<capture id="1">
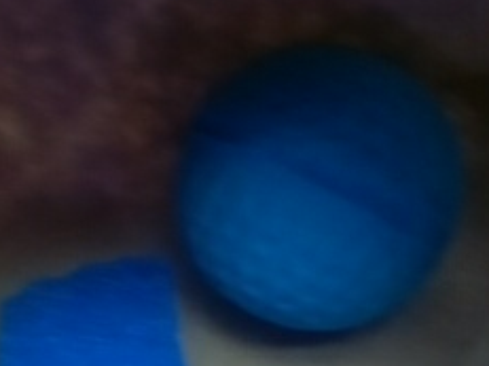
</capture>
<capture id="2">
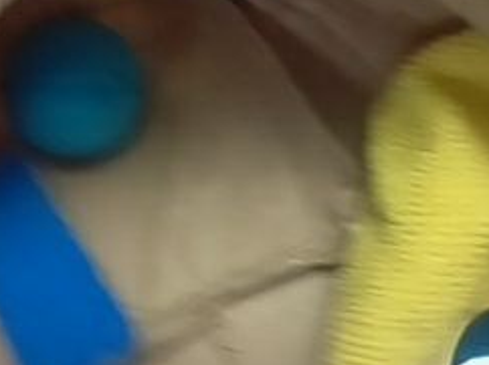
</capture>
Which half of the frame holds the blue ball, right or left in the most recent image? Left
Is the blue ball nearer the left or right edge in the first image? Right
